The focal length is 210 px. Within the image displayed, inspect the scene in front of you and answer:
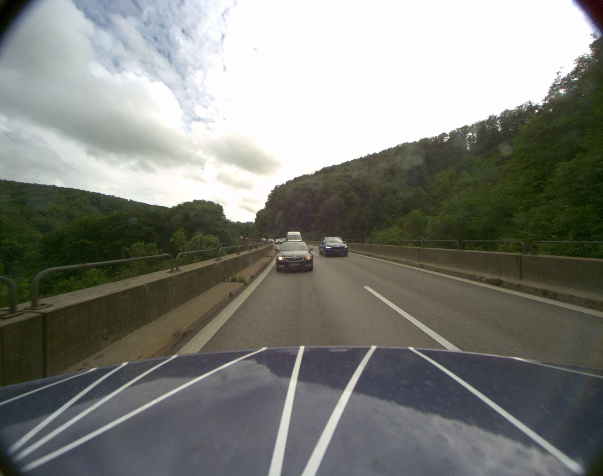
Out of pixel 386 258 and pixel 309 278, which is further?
pixel 386 258

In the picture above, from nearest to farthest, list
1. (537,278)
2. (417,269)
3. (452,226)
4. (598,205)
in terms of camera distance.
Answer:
(537,278)
(417,269)
(598,205)
(452,226)

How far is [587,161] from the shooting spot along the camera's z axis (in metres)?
12.4

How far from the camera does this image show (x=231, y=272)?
25.5ft

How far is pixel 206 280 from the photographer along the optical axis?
18.8ft

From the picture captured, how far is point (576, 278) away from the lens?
4818mm

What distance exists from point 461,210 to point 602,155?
11.5m

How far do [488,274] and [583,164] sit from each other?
11.8 m

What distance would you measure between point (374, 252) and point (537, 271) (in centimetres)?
1163

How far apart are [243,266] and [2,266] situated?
51.1ft

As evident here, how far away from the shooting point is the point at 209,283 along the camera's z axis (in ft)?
19.5

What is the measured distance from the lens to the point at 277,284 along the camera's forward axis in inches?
307

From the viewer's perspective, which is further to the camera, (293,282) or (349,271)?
(349,271)

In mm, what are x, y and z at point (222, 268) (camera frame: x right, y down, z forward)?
(-2624, 928, 6918)

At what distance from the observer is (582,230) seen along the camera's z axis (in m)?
10.3

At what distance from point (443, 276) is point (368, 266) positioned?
4.05 m

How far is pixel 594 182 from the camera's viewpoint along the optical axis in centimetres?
1107

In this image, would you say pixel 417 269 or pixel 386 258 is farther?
pixel 386 258

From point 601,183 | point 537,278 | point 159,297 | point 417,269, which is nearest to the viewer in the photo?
point 159,297

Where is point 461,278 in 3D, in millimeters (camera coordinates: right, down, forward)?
(5549, 1311, 7378)

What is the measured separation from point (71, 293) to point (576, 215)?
86.9 m

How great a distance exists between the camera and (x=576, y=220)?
1061 cm

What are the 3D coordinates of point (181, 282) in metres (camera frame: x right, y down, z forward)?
(-2.62, 0.91, 4.59)
